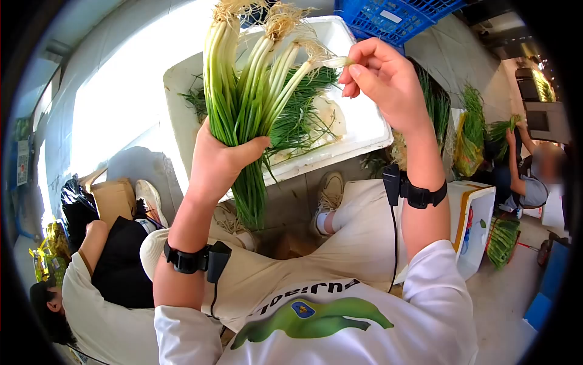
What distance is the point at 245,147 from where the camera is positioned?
0.668ft

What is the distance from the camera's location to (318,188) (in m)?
0.761

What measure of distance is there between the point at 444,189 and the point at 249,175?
0.951 ft

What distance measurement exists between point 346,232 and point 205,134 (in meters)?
0.410

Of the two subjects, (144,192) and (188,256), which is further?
(144,192)

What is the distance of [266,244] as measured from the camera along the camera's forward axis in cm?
72.9

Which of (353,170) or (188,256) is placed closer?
(188,256)

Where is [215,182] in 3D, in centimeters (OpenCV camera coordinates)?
(-8.6, -0.8, 20.1)

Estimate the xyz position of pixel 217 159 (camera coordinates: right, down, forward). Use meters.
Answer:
(-0.083, -0.034, 0.197)

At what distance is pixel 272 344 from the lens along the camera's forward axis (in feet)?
0.626

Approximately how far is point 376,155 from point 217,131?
0.736m

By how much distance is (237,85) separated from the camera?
185 millimetres

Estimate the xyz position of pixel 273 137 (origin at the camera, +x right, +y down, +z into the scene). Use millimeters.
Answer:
(-66, -186, 658)

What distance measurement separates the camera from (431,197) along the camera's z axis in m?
0.216

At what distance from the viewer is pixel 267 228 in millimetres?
771

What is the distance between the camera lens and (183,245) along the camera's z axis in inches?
8.61

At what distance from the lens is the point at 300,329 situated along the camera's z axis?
227 mm

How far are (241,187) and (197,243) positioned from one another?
0.105m

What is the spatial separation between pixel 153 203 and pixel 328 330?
793mm

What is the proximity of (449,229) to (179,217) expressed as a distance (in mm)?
436
